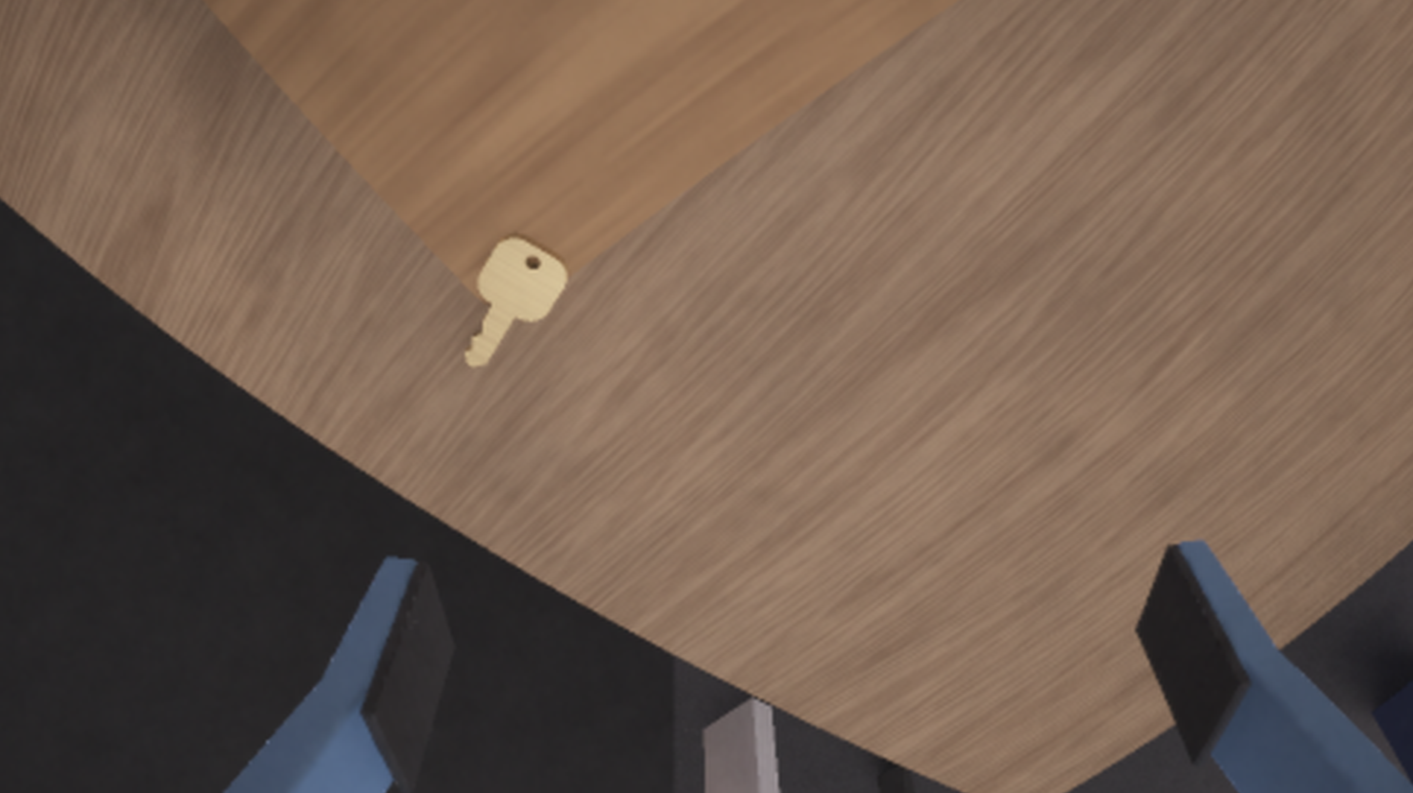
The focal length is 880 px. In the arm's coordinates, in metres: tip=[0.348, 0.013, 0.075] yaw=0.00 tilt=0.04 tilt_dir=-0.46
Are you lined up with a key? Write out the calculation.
Key: pixel (516, 291)
Where the gripper would land: (754, 263)
Offset right in the picture: about -0.062 m
Offset up in the picture: about -0.004 m
Picture right, in the arm's axes = (cos(yaw), sin(yaw)) = (cos(0.00), sin(0.00)) = (1.000, 0.000)
Picture up, in the arm's axes = (-sin(yaw), cos(yaw)) = (0.000, 1.000)
Move = offset right * picture right + offset up * picture up = -0.062 * (1.000, 0.000) + (-0.004) * (0.000, 1.000) = (-0.062, -0.004) m
Goal = tip + move = (0.348, 0.013) + (-0.062, -0.004) = (0.286, 0.009) m
Length of the move = sqrt((-0.062)^2 + (-0.004)^2) = 0.062 m
Lined up (within 0.02 m)? 0.062 >= 0.02, so no
